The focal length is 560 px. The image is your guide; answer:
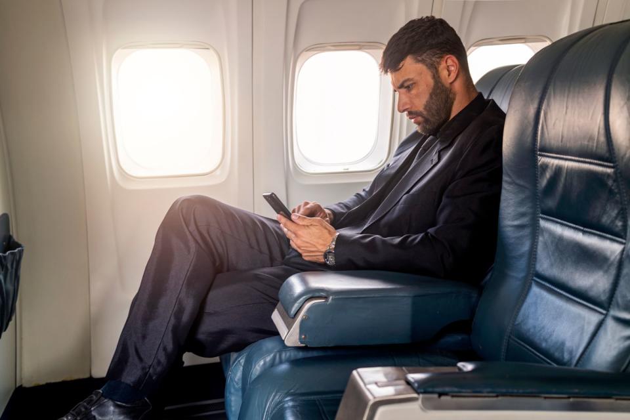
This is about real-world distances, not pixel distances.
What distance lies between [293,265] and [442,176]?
68cm

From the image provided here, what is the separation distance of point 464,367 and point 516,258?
656 millimetres

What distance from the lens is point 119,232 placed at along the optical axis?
2.81 metres

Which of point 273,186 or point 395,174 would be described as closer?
point 395,174

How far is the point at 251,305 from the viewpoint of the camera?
6.54ft

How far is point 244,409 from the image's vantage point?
1.55m

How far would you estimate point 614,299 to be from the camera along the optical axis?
4.08ft

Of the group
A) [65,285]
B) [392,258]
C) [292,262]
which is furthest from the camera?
[65,285]

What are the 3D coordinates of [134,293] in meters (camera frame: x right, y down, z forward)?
(-0.94, 0.43, 2.92)

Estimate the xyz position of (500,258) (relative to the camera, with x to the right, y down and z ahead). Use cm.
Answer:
(56, 15, 168)

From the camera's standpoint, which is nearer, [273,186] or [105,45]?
[105,45]

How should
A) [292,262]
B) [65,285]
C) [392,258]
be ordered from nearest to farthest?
[392,258]
[292,262]
[65,285]

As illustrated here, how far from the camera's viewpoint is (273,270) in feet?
7.05

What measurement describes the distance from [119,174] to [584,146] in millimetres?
2157

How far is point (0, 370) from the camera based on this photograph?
8.07 ft

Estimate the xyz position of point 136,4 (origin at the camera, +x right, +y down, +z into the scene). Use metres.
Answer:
(-0.80, -0.92, 2.51)

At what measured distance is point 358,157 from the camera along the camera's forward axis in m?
3.30

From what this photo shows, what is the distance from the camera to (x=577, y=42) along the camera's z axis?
57.0 inches

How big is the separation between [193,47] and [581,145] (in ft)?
6.33

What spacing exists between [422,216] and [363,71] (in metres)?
1.36

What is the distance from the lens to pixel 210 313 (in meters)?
2.00

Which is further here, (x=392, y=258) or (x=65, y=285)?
(x=65, y=285)

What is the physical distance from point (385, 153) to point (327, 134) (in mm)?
355
